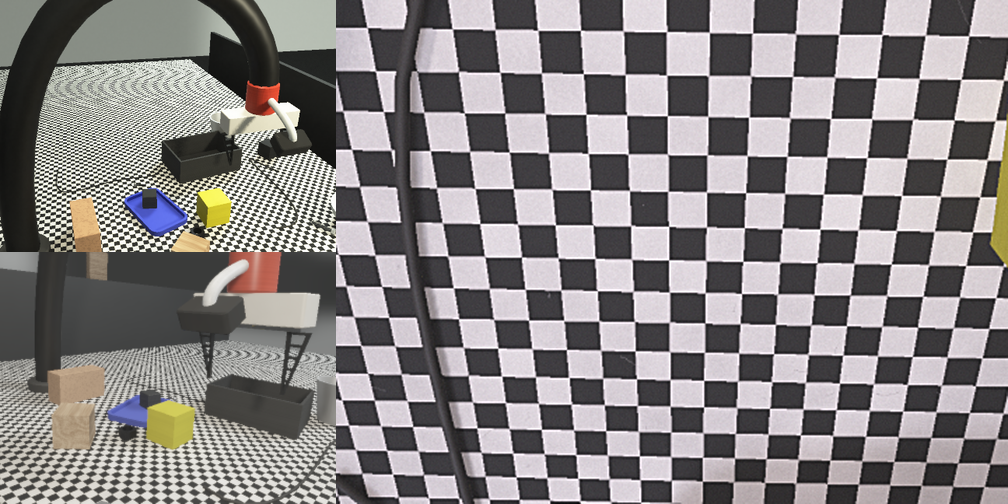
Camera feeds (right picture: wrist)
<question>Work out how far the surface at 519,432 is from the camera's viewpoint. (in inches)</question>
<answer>The surface at 519,432 sits about 9.7 in away.</answer>
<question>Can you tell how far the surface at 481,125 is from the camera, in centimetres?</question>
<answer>Its depth is about 19.7 cm.</answer>
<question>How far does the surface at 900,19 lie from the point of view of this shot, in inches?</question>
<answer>About 7.0 in.</answer>
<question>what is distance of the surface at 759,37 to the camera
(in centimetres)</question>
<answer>It's roughly 18.2 cm from the lens.</answer>
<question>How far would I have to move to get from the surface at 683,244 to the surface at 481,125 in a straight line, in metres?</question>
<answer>Estimated: 0.065 m.</answer>
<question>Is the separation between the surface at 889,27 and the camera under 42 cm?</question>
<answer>Yes.</answer>
